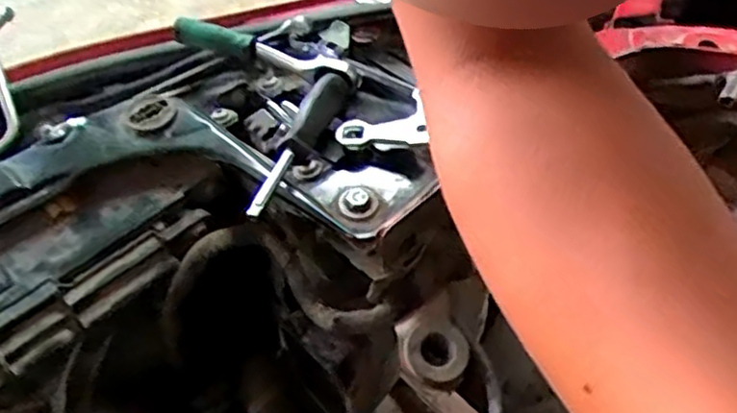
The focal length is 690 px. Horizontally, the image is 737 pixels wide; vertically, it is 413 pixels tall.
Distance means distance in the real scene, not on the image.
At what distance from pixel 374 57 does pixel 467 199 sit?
34.7 centimetres

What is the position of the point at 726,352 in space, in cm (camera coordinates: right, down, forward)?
(10.5, 4.3, 20.2)

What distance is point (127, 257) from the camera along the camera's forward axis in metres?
0.444

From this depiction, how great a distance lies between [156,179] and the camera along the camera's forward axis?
18.06 inches

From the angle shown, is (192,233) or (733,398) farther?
(192,233)

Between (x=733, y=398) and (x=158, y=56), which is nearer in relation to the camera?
(x=733, y=398)

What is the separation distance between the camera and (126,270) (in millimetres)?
444

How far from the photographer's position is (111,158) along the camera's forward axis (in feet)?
1.478

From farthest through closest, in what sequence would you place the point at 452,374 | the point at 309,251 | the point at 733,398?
the point at 309,251, the point at 452,374, the point at 733,398

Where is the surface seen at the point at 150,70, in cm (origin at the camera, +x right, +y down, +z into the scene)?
(-16.0, -10.0, 50.7)

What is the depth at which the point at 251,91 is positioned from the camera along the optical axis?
535 millimetres

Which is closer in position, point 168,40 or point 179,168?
point 179,168

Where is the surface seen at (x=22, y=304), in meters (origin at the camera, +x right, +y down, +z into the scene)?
(-0.207, 0.059, 0.413)

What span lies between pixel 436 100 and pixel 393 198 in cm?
17.1

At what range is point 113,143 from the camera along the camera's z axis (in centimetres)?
45.7

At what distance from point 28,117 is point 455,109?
0.356m

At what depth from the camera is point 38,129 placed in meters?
0.477

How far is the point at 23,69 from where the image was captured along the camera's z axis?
20.20 inches

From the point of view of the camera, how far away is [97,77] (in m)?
0.498

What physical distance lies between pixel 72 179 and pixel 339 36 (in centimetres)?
21.5

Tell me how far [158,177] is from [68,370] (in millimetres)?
134

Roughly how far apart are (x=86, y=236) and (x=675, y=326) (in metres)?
0.355

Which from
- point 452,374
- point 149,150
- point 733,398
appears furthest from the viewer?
point 149,150
